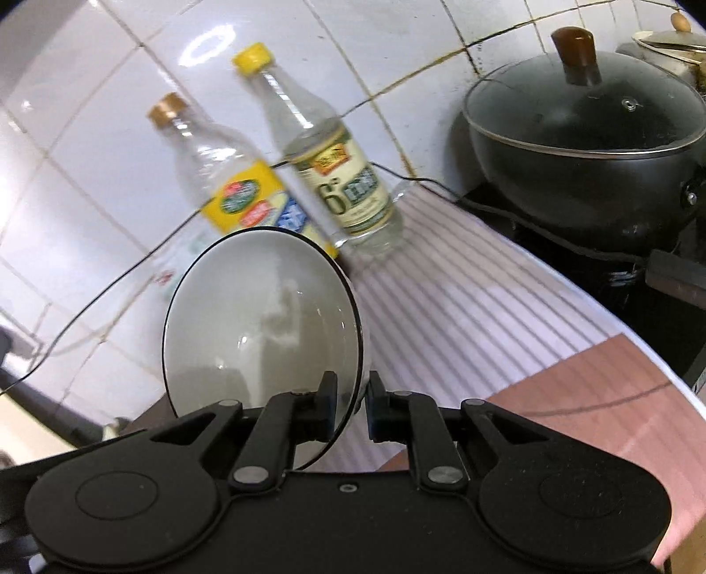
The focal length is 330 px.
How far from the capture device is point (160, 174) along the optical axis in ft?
0.89

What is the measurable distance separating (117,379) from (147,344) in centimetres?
9.2

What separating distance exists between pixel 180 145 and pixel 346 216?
173mm

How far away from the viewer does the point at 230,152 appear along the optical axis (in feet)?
0.80

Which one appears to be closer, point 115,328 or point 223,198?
point 223,198

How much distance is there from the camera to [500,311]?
0.23 meters

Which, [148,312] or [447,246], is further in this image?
[148,312]

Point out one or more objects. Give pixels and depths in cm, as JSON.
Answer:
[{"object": "brown countertop", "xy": [595, 410], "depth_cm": 15.4}, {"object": "white black-edged bowl", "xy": [260, 331], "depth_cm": 16.1}, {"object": "black lidded wok", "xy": [587, 145], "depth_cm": 15.0}]

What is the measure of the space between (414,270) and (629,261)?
20.3cm

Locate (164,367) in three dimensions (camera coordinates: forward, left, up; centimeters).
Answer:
(14.8, 9.7, -3.2)

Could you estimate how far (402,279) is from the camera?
30.6 cm

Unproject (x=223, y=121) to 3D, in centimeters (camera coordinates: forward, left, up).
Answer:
(26.5, 12.5, 17.9)

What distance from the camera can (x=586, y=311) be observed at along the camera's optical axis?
7.60 inches

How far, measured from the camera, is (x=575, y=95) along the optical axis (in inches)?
6.62

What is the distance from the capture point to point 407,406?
0.09 m

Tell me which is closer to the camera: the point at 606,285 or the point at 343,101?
the point at 606,285

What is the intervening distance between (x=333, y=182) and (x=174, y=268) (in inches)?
7.62

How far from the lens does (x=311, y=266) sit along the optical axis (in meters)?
0.14
